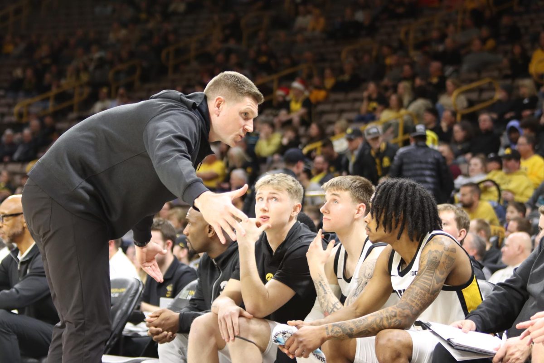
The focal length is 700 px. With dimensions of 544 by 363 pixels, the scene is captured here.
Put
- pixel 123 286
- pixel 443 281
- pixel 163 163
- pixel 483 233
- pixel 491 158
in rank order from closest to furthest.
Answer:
pixel 163 163
pixel 443 281
pixel 123 286
pixel 483 233
pixel 491 158

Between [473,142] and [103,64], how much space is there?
419 inches

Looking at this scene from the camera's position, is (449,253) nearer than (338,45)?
Yes

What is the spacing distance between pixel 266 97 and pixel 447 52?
3865 mm

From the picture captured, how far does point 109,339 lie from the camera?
15.4 feet

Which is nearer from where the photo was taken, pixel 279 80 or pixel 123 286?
pixel 123 286

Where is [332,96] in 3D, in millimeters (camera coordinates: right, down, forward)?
(1163, -1645, 13547)

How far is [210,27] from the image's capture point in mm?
17641

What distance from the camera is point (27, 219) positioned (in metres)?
3.14

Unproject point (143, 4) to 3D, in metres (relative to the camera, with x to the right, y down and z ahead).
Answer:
(-3.51, -4.81, 19.06)

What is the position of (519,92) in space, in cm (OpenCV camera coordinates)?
(391, -140, 1107)

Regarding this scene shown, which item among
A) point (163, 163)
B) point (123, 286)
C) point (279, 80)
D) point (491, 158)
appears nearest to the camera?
point (163, 163)

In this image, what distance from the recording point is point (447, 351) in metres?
3.03

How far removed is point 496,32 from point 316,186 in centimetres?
595

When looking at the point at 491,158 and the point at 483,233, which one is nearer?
the point at 483,233

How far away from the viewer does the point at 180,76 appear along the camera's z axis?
1664 centimetres

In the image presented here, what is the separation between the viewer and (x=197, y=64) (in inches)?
661

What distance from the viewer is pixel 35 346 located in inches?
182

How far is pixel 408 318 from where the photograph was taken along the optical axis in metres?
3.23

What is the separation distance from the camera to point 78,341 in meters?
3.05

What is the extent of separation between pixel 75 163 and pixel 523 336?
2.06 metres

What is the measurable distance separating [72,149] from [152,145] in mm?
479

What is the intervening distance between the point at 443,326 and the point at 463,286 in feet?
1.44
